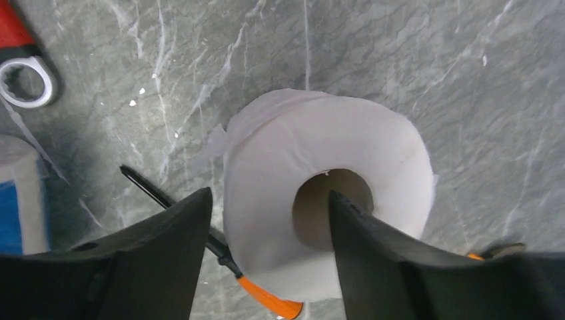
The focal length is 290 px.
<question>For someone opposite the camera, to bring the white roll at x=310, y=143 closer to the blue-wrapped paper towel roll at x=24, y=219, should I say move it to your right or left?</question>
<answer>right</answer>
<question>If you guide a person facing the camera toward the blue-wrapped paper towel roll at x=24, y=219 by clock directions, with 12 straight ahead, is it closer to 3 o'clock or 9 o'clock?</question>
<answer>3 o'clock</answer>
